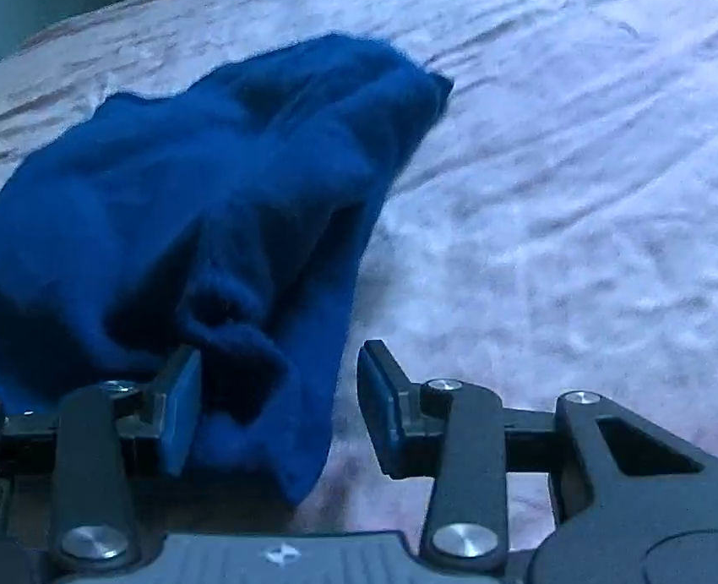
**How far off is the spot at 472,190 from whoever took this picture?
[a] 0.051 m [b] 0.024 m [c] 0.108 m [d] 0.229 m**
[d] 0.229 m

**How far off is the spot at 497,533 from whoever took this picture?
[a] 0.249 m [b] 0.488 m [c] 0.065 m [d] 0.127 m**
[c] 0.065 m

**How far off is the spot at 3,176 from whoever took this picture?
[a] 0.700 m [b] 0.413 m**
[b] 0.413 m

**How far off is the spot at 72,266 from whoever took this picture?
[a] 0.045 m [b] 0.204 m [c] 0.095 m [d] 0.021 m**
[b] 0.204 m

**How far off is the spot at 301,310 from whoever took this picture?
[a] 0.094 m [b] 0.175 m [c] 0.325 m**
[b] 0.175 m

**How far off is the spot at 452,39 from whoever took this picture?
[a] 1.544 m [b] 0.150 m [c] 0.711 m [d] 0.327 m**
[d] 0.327 m

